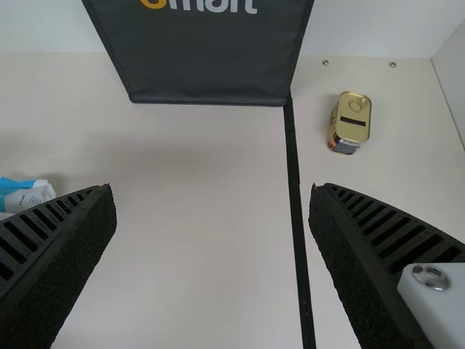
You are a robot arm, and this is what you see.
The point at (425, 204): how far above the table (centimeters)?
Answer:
0.0
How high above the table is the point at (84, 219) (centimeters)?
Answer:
34.7
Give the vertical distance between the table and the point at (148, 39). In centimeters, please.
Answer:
14.1
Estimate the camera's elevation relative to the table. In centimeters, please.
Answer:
43.5
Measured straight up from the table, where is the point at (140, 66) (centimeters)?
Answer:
8.8
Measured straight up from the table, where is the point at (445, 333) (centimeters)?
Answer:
37.4
